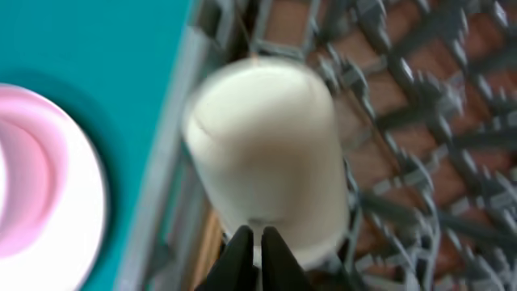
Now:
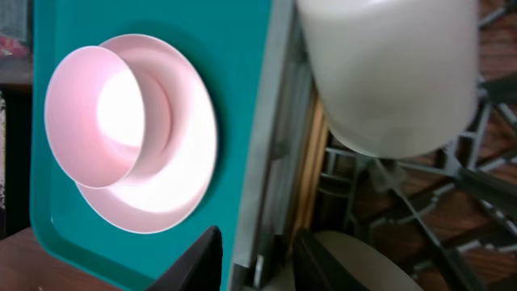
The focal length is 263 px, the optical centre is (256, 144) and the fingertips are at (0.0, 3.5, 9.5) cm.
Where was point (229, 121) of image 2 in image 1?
[123, 194]
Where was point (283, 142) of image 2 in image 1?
[171, 244]
